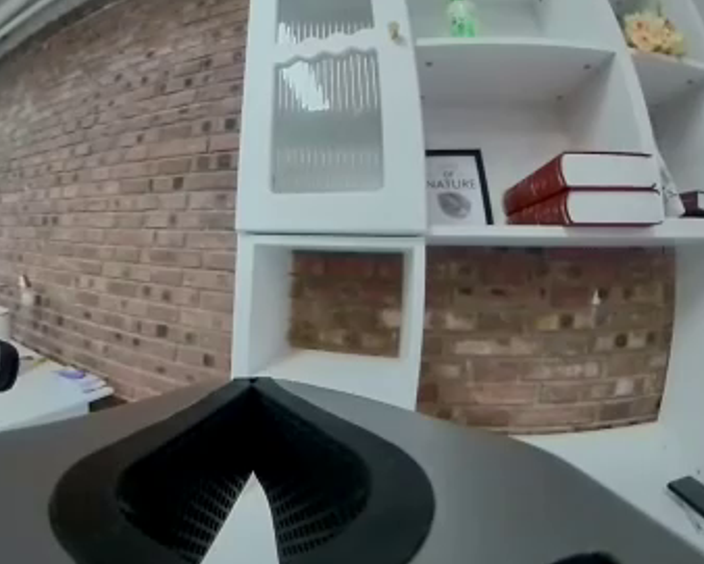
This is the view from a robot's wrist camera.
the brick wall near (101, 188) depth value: 0.849 m
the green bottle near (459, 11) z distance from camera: 0.511 m
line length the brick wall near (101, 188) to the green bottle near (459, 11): 1.204 m
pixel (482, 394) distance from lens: 0.773 m
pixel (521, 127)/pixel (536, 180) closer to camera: pixel (536, 180)
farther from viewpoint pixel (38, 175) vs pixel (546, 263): pixel (38, 175)
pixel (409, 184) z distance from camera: 0.451 m
